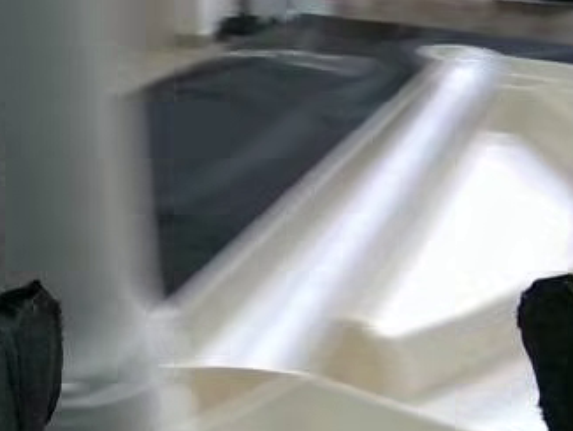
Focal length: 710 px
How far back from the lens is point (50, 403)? about 98 millimetres
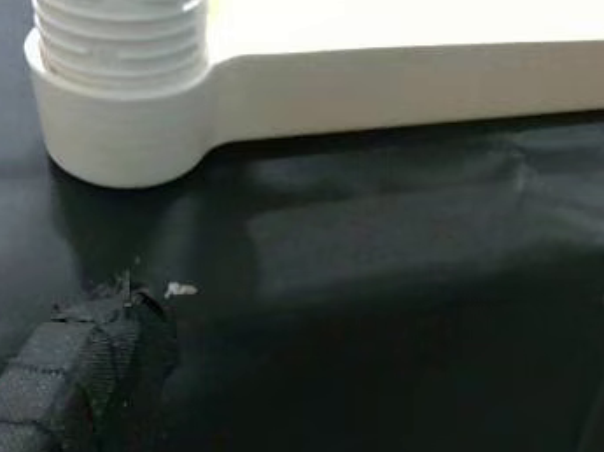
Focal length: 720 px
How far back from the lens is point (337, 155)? about 252 millimetres
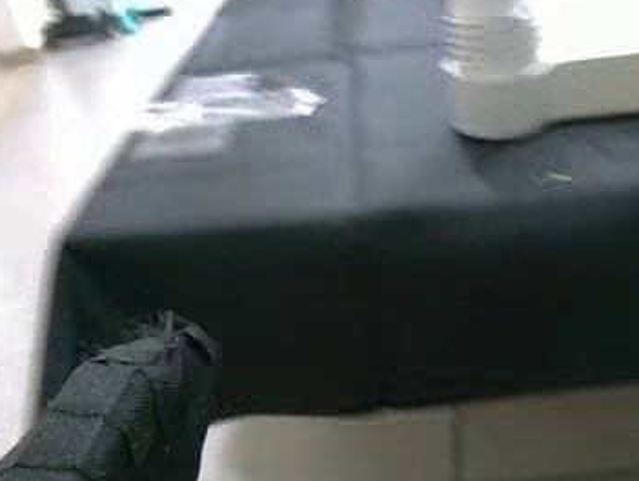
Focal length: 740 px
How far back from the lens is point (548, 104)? about 440 millimetres
